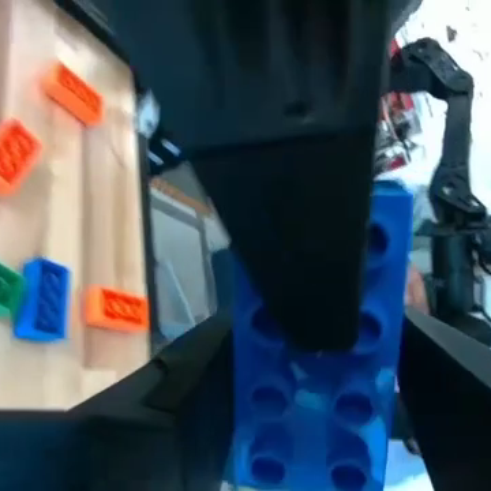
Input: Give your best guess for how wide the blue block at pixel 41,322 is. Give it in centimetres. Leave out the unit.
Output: 3.5
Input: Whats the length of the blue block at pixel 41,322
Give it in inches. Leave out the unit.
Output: 2.6
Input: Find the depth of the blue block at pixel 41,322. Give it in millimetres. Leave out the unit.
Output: 349
